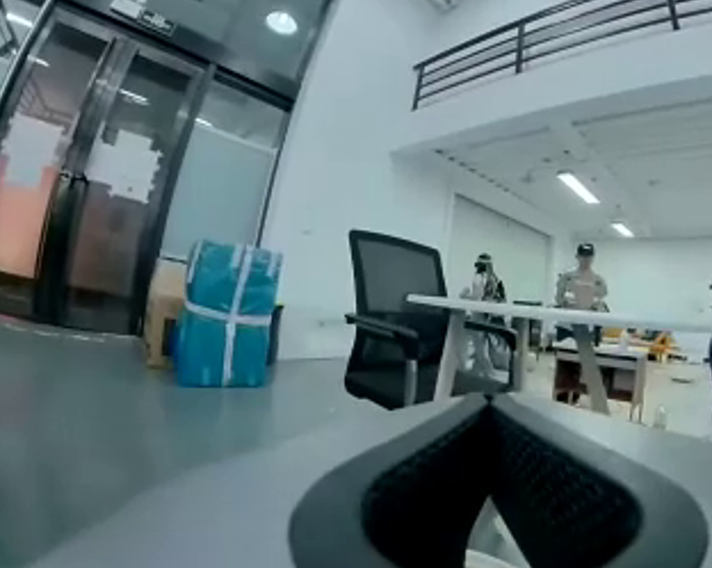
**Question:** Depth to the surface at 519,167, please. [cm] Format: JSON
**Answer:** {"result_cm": 396.5}

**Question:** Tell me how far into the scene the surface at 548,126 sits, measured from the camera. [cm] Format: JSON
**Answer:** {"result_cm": 258.5}

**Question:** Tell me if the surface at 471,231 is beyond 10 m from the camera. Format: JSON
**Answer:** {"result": false}

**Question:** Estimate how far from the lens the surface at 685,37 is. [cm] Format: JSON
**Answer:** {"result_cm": 120.7}

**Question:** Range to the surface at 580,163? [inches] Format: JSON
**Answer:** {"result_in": 127.2}

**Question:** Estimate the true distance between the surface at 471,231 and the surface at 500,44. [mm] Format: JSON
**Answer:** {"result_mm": 2644}

